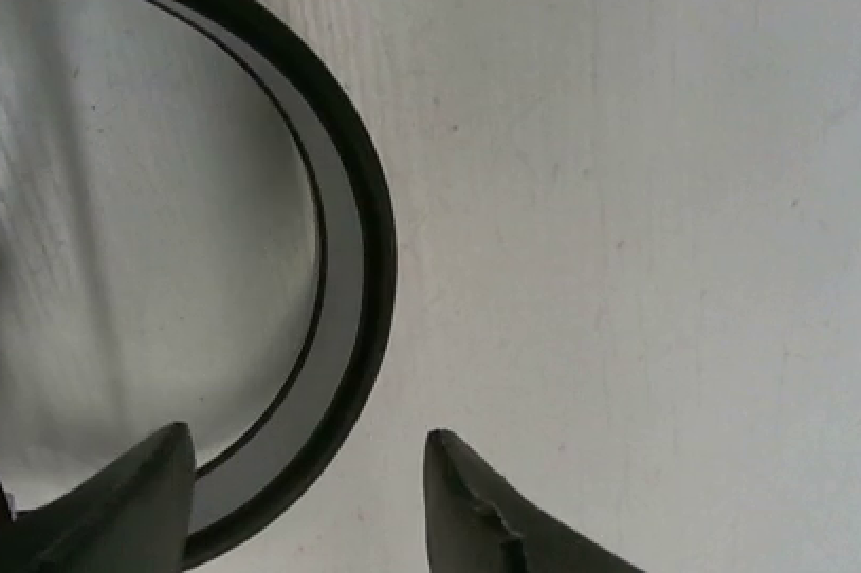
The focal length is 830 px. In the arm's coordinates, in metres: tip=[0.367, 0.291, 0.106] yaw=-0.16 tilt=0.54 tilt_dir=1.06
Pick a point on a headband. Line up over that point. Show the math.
Headband: pixel (352, 256)
Where the gripper would land: (257, 298)
Gap right in the image ≈ 0.023 m
Gap up in the image ≈ 0.015 m
Image right, in the arm's axes = (cos(yaw), sin(yaw)) = (cos(-0.16), sin(-0.16)) = (0.987, -0.159)
Image up, in the arm's axes = (-sin(yaw), cos(yaw)) = (0.159, 0.987)
Move = gap right * image right + gap up * image up = 0.023 * (0.987, -0.159) + 0.015 * (0.159, 0.987) = (0.025, 0.011) m
New position = tip + move = (0.367, 0.291) + (0.025, 0.011) = (0.392, 0.302) m
Distance to move = sqrt(0.025^2 + 0.011^2) = 0.027 m
Lined up already (within 0.02 m)? 0.027 >= 0.02, so no
